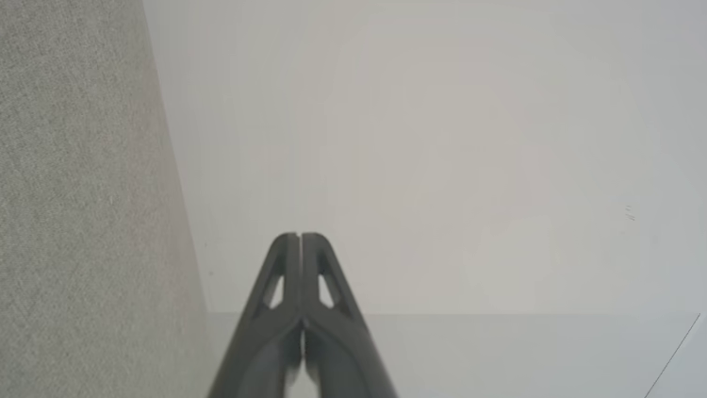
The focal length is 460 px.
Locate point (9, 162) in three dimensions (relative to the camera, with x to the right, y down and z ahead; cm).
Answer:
(-14.3, -1.5, 17.8)

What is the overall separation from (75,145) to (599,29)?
0.455m

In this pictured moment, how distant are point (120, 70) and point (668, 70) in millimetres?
503

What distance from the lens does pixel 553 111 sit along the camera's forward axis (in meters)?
0.498

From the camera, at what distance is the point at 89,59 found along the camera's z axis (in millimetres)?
242

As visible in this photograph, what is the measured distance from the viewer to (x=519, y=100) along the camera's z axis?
0.489 metres

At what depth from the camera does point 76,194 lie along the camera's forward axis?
0.751 ft

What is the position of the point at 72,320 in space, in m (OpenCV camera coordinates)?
(-0.144, 0.063, 0.227)

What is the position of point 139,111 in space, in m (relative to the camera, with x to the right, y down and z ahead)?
(-0.154, -0.063, 0.319)

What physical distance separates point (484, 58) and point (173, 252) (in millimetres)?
345

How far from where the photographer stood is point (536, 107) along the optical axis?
49.4 cm

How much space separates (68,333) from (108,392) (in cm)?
6.6

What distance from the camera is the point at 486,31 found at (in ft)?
1.459

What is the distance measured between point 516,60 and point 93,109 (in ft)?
1.253

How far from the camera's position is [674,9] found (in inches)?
17.32

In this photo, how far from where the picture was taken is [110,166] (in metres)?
0.266

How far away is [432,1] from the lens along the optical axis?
1.406ft

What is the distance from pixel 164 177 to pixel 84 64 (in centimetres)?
14.6
